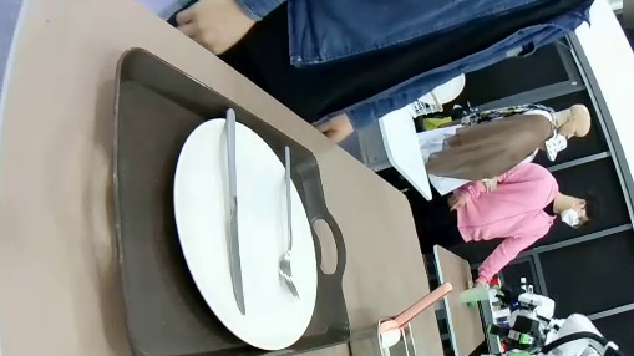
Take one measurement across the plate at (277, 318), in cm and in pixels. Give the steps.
Real size ≈ 24.9 cm
Opposite edges: (207, 122), (283, 348)
Size in the image = √((283 − 207)² + (348 − 122)²) = 238 px
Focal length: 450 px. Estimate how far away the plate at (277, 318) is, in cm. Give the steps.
Distance = focal length × real size ÷ size in the image = 450 × 24.9 ÷ 238 = 47.1 cm
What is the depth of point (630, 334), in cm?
401.3
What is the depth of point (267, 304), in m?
0.477
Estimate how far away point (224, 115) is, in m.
0.476
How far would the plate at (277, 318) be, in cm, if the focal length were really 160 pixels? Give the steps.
Distance = focal length × real size ÷ size in the image = 160 × 24.9 ÷ 238 = 16.7 cm
